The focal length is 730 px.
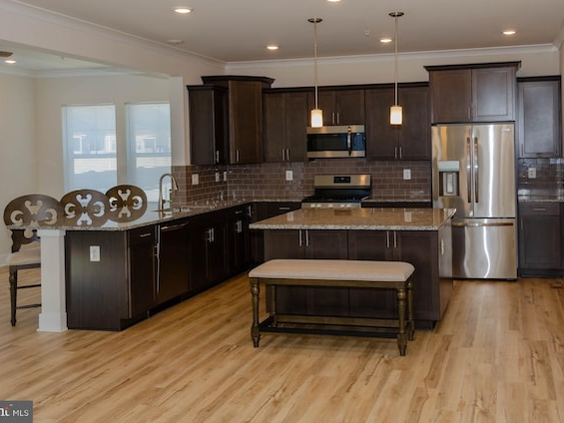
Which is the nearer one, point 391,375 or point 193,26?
point 391,375

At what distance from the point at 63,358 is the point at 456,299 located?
12.4 ft

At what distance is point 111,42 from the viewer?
710cm

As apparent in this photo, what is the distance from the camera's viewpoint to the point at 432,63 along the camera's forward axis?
355 inches

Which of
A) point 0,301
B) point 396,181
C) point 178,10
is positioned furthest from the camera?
point 396,181

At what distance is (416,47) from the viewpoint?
853cm

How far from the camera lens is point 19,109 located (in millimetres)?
10219

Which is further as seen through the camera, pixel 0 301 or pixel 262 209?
pixel 262 209

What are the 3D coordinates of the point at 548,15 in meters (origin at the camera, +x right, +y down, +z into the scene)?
(2.48, -1.82, 6.76)

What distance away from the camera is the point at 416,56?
9020 mm

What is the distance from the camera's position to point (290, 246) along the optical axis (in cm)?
605

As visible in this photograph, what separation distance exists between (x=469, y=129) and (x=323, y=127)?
1.85 metres

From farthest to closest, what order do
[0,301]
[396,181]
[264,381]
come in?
[396,181], [0,301], [264,381]

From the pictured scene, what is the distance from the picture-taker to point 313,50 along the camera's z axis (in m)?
8.64

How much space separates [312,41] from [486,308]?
342 centimetres

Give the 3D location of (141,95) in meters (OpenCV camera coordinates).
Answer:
(-1.97, -1.62, 10.17)

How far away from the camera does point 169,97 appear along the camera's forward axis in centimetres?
935

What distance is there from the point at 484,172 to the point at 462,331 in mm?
2843

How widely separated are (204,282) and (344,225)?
2515 millimetres

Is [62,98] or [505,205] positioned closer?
[505,205]

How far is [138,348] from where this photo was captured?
5.54 m

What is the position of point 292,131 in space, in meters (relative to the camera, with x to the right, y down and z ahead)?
(0.14, -1.02, 9.27)

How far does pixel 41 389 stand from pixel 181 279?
2593mm
